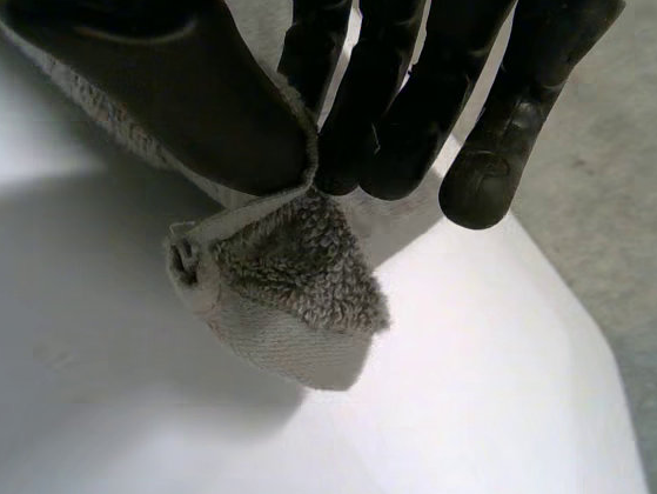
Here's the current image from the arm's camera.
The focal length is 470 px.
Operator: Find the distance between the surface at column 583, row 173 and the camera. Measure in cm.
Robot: 59.8 cm
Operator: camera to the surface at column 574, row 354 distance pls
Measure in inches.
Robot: 18.4 in
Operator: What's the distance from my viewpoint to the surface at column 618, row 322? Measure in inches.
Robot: 25.2 in
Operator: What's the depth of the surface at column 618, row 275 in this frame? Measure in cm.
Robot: 62.0 cm
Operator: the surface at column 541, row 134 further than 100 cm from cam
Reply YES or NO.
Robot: NO
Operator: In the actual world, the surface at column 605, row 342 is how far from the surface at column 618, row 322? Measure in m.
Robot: 0.035 m
